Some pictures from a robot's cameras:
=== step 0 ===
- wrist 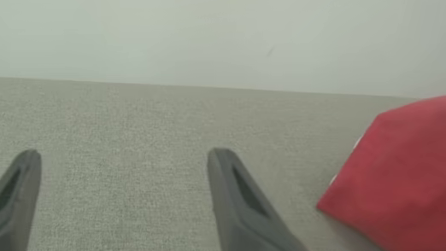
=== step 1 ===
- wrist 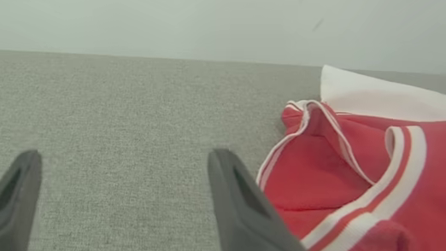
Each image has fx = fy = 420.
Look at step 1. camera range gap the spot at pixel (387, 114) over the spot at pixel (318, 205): 0.086 m
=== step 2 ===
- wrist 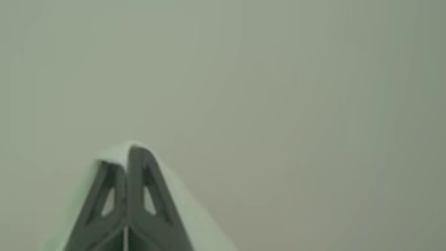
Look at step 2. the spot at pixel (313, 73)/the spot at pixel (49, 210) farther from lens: the spot at pixel (313, 73)
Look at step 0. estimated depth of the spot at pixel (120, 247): 0.246 m
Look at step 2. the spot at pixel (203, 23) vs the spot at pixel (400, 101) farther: the spot at pixel (400, 101)
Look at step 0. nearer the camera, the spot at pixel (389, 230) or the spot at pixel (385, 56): the spot at pixel (389, 230)
